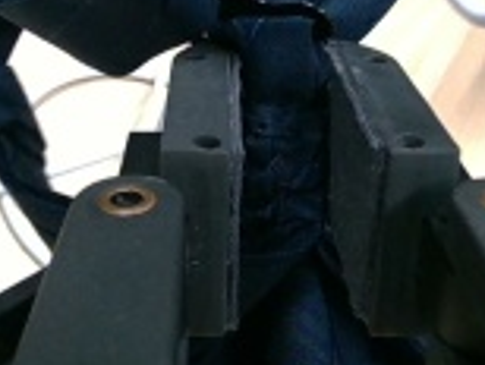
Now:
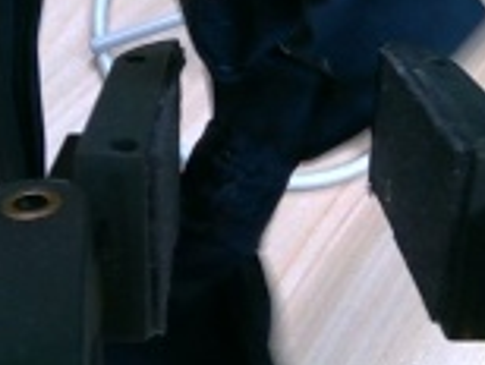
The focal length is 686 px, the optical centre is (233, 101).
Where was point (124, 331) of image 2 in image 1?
on the gripper
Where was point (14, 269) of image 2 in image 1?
on the gripper
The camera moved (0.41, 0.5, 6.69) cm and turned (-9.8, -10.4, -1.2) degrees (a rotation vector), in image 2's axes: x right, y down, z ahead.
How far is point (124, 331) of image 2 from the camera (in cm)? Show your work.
Same point in image 1: it moves with the camera, so can't triangulate
Depth: about 8.3 cm
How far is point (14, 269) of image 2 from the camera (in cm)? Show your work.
Same point in image 1: it moves with the camera, so can't triangulate
Depth: about 6.5 cm
